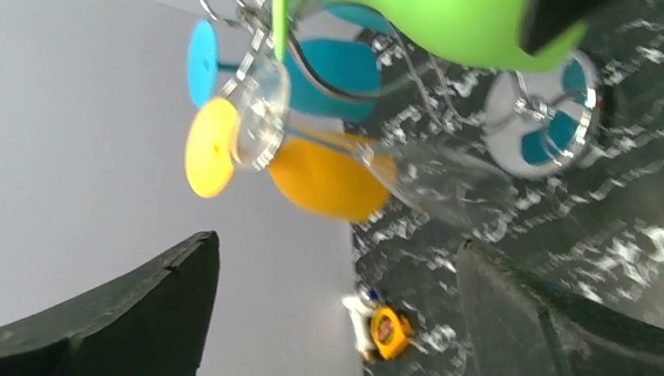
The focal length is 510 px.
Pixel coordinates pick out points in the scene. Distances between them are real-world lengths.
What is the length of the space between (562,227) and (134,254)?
19.68 inches

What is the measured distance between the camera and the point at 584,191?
0.480 m

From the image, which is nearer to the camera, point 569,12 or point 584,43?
point 569,12

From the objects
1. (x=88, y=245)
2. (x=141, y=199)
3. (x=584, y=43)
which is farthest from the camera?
(x=141, y=199)

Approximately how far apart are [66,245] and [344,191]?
0.377 metres

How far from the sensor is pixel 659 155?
0.423m

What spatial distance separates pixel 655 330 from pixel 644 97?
43.9cm

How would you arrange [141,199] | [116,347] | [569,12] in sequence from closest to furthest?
[116,347]
[569,12]
[141,199]

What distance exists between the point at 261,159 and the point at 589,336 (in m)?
0.241

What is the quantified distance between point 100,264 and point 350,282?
0.365m

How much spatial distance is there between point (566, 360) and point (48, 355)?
2.93 inches

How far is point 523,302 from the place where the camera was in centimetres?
9.6

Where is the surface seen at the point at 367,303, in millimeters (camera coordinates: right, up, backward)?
(51, -162, -711)

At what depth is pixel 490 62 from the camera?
0.967ft

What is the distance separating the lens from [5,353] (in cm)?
6.5

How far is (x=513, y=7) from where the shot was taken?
0.264m

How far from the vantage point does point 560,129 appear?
497 mm

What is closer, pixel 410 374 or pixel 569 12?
pixel 569 12

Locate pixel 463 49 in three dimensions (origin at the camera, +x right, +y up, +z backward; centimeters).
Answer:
(7.5, 7.9, -28.6)

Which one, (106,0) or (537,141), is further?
(106,0)

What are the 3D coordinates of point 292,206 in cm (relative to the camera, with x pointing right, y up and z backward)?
(-6.1, -2.9, -80.0)

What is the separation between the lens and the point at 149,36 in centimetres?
76.8

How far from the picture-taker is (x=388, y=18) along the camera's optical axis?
0.296 m
